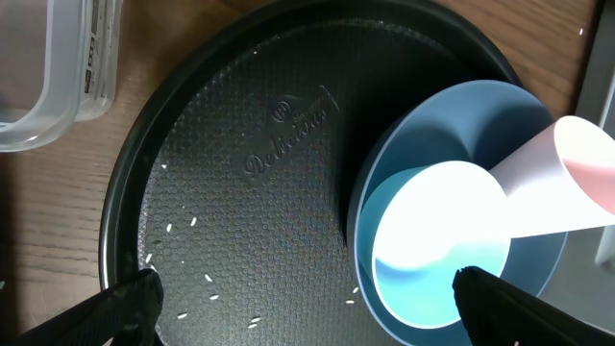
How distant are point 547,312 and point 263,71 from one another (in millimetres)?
187

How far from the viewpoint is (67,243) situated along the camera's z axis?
0.187m

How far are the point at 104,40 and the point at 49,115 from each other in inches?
3.00

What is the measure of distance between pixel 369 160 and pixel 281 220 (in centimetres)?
7.5

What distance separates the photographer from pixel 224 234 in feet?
0.694

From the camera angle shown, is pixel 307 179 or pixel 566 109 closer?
pixel 307 179

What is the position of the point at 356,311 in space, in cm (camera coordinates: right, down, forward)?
(3.9, 11.4, 25.6)

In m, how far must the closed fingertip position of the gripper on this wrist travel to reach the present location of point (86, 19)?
0.117

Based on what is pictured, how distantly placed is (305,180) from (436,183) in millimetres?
98

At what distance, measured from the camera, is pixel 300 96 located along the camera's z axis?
8.46 inches

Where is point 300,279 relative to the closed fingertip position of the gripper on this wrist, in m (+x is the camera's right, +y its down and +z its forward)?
(-0.006, 0.046, 0.139)

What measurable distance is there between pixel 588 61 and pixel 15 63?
46.0 centimetres

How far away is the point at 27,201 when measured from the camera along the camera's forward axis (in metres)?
0.178

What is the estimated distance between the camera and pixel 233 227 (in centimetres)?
21.3

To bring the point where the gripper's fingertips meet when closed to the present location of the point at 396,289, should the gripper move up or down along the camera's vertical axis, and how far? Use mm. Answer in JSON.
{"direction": "down", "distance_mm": 53}

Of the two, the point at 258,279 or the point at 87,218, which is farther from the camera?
the point at 258,279

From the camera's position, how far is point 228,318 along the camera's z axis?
0.724 feet

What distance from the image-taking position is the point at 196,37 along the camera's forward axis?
0.631 ft

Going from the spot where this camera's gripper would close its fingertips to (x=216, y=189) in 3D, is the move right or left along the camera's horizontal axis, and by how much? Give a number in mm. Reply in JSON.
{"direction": "left", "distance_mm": 60}

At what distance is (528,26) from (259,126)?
260 mm

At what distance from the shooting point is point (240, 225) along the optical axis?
0.214 meters

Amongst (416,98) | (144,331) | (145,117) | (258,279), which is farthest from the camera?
(416,98)

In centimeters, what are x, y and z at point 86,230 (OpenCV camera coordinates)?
(-13.7, 3.5, 18.9)

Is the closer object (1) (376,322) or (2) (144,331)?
(2) (144,331)

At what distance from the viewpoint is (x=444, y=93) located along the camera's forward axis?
0.210 meters

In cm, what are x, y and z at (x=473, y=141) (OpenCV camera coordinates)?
(13.8, -2.7, 26.2)

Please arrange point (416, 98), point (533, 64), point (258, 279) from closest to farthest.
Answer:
point (258, 279) < point (416, 98) < point (533, 64)
